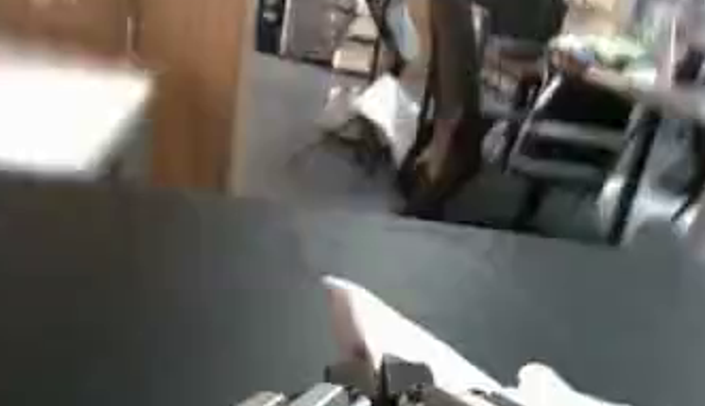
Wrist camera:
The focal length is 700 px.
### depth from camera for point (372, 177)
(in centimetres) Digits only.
370.2

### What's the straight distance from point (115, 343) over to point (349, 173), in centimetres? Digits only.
333.3

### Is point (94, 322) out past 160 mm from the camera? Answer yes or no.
Yes

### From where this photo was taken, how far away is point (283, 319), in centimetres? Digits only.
42.6

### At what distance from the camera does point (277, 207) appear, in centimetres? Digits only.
59.5

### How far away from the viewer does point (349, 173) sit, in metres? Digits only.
3.694

